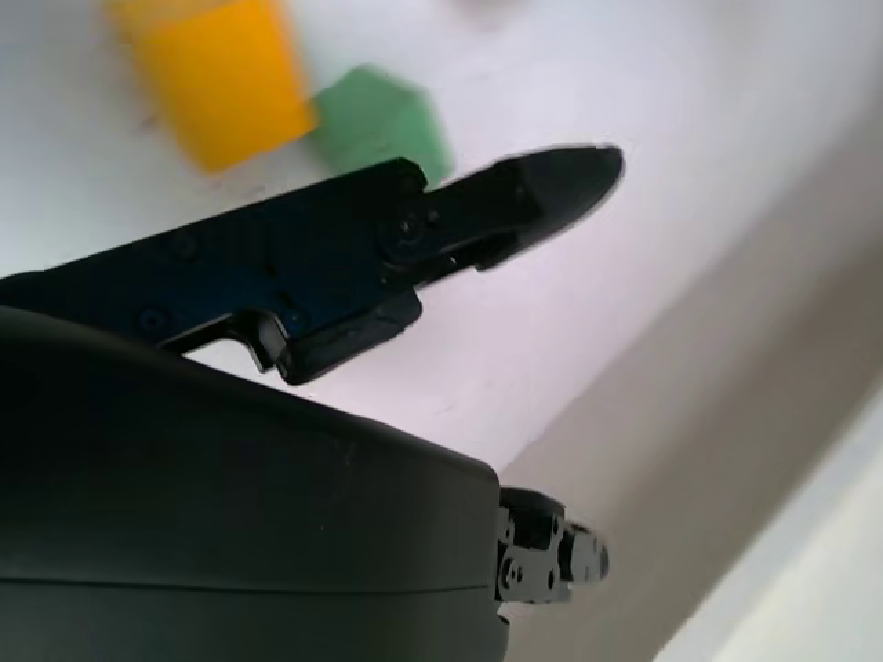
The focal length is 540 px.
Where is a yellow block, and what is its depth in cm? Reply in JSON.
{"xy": [215, 58], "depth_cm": 17.4}
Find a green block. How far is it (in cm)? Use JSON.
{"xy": [375, 116], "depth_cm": 23.5}
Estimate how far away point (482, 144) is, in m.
0.352
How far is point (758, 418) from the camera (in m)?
0.755
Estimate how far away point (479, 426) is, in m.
0.608
